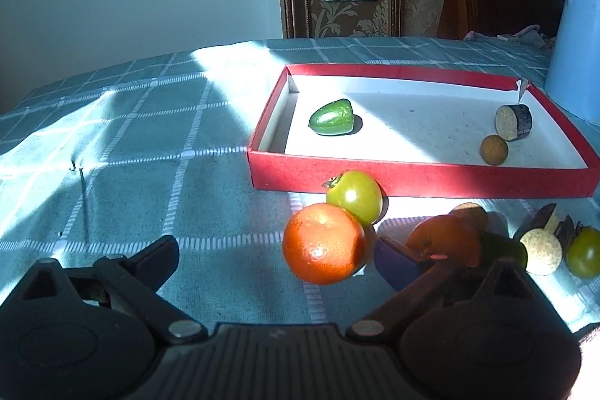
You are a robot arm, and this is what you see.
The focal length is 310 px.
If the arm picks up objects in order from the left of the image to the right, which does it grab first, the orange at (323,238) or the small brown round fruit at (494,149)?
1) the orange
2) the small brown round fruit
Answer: 1
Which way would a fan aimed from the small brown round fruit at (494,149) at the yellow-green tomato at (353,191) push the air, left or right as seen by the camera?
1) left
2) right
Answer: 1
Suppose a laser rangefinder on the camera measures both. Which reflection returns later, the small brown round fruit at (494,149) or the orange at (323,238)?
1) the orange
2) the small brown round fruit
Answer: 2
